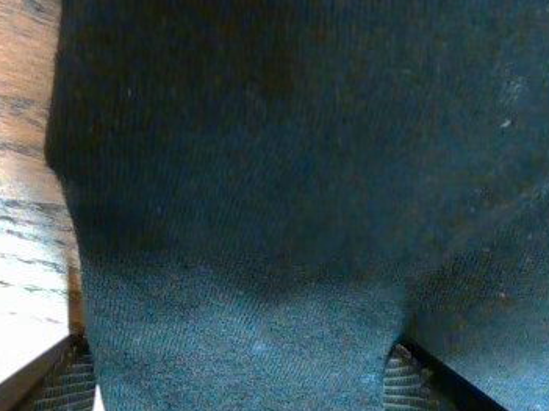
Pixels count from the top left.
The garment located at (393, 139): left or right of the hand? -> right
